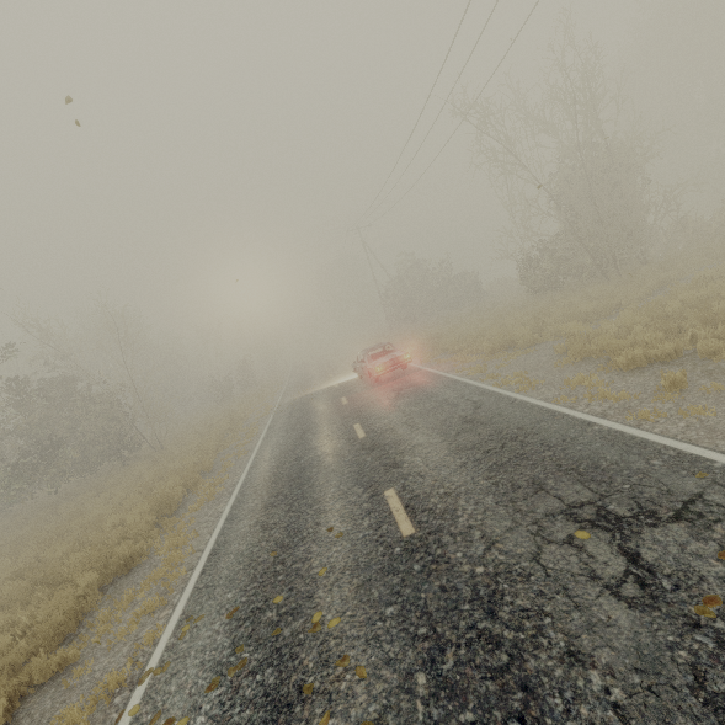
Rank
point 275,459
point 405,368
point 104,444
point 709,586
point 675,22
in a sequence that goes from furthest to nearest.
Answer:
point 675,22 > point 104,444 > point 405,368 > point 275,459 > point 709,586

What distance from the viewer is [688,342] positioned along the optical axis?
28.3 ft

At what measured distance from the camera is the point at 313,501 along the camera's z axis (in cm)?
762

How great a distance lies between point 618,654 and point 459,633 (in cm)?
123

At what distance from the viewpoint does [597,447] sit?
18.9 feet

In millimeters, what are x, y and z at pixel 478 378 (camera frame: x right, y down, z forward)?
(3591, 489, 12305)

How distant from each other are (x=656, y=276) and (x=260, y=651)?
18.8 m

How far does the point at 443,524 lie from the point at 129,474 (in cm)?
1820

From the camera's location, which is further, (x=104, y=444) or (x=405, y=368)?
(x=104, y=444)

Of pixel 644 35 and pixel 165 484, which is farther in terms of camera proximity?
pixel 644 35

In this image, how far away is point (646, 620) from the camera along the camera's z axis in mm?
3079

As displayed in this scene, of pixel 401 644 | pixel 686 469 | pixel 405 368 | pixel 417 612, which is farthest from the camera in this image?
pixel 405 368

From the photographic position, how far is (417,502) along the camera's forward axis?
6.03 m

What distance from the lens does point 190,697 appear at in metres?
4.19

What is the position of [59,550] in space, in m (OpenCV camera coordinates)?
(-7.81, 4.85, 10.17)

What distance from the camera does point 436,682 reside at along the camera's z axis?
324 cm

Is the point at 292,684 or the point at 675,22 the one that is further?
the point at 675,22

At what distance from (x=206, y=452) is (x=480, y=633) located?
612 inches

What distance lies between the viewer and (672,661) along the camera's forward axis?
9.03 ft

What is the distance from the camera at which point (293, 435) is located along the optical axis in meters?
13.7

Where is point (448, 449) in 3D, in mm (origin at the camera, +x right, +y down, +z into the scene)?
(1620, 1642, 7481)
